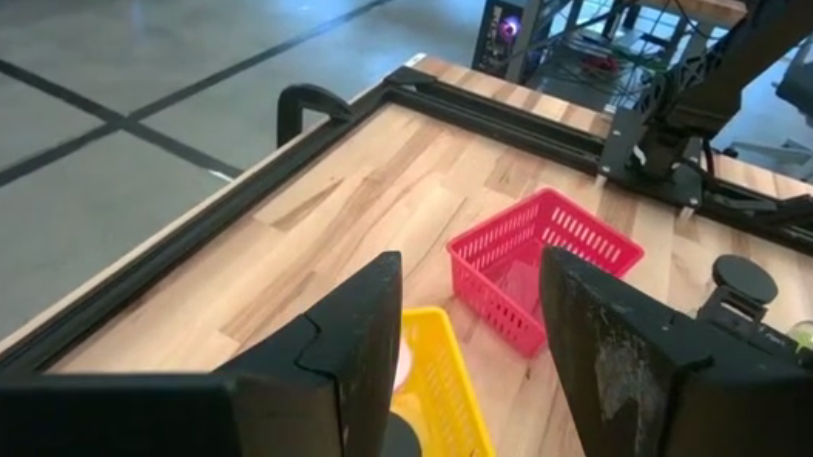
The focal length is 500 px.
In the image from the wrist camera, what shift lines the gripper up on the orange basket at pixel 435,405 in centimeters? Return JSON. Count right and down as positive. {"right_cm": -1, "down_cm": 21}
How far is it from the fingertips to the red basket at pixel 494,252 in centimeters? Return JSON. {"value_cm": 37}
